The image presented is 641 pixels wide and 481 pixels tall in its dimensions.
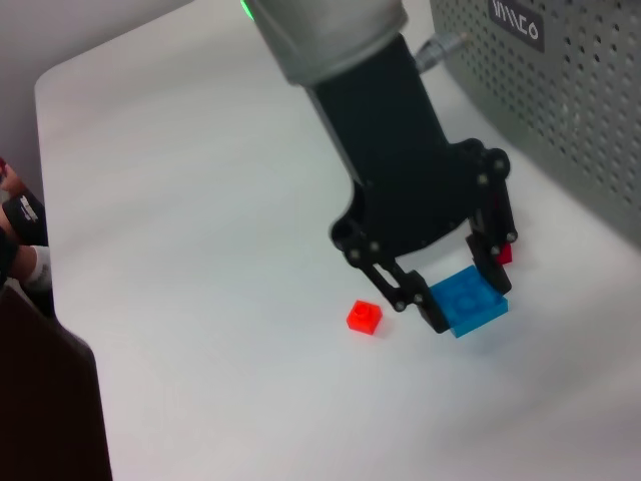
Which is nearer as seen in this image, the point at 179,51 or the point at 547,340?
the point at 547,340

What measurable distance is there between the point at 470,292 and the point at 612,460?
103 mm

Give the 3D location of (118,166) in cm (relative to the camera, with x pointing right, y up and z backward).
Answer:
(-18.6, 6.9, -54.5)

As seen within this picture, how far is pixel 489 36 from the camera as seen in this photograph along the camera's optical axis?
38.0 centimetres

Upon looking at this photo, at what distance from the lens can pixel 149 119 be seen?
0.580m

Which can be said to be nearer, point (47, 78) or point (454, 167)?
point (454, 167)

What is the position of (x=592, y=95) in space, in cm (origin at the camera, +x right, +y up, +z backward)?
(13.4, 7.5, -30.9)

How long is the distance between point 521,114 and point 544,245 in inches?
3.39

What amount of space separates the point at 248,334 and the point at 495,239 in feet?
0.559

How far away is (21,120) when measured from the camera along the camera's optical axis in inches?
29.48

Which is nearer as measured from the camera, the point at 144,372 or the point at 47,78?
the point at 144,372

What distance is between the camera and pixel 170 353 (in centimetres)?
39.3

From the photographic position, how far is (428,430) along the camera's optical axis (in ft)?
1.026

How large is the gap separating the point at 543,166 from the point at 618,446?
0.589 feet

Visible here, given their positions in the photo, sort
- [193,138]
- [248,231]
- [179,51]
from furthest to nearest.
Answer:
[179,51], [193,138], [248,231]

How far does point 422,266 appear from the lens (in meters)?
0.380

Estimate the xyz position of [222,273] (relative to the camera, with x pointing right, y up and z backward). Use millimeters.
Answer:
(-73, -21, -425)

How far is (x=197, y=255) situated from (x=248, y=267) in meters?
0.047

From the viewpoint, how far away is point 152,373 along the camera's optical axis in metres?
0.387

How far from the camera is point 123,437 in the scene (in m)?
0.363

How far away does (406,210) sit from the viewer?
25.0 cm

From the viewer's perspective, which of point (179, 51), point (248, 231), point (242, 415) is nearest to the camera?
point (242, 415)

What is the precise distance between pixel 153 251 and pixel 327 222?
0.449 ft
